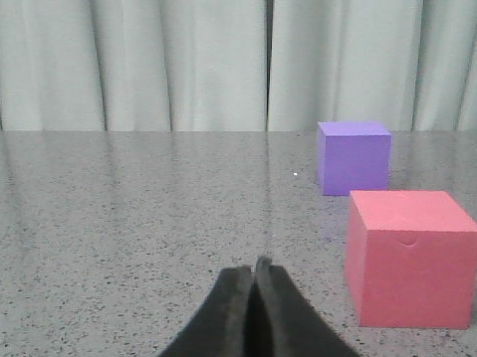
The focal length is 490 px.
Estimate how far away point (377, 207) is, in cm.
28.5
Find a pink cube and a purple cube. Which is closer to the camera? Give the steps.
Pink cube: pixel (411, 258), depth ≈ 26.1 cm
Purple cube: pixel (353, 157), depth ≈ 45.5 cm
Compare the depths: 26.1 < 45.5
Answer: pink cube
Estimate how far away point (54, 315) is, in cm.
29.1
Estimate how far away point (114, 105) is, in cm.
73.2
